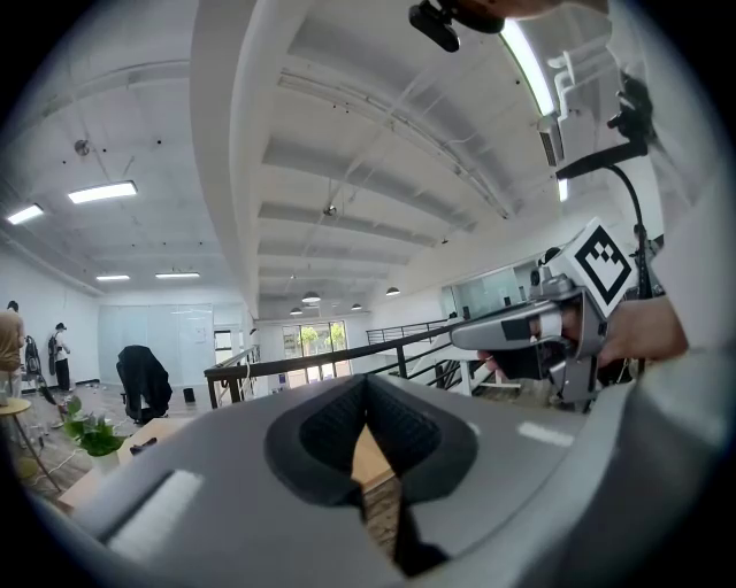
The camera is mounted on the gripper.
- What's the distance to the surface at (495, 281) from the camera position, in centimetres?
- Around 548 cm
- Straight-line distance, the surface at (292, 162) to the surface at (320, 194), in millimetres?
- Around 928 mm
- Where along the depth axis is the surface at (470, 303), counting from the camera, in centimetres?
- Around 612 cm
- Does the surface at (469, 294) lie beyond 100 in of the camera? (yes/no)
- Yes
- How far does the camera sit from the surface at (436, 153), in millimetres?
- Around 1861 mm
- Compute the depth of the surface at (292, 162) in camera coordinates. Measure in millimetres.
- Around 1885 mm
